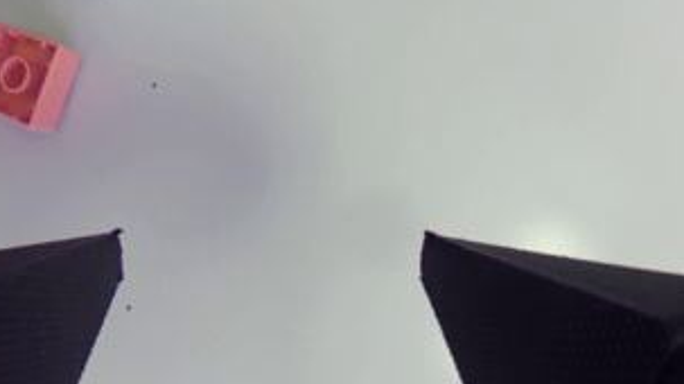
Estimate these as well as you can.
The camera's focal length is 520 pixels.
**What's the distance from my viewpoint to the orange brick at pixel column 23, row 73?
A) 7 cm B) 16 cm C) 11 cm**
B

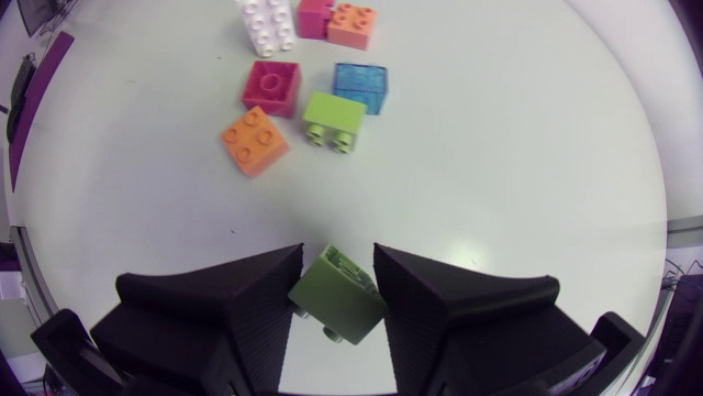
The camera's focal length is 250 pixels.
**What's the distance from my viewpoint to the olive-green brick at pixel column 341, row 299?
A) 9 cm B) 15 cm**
A

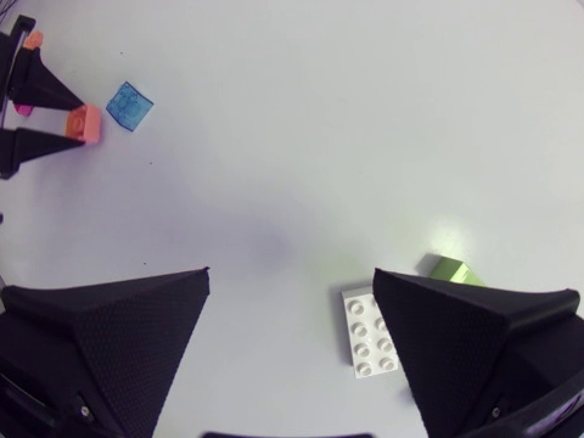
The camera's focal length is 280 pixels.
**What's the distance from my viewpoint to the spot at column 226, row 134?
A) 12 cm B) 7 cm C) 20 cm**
C

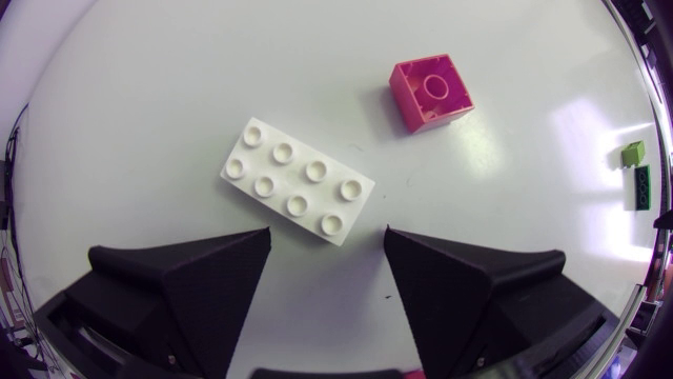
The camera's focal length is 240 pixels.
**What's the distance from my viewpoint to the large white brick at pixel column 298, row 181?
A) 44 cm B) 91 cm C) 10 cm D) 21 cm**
C

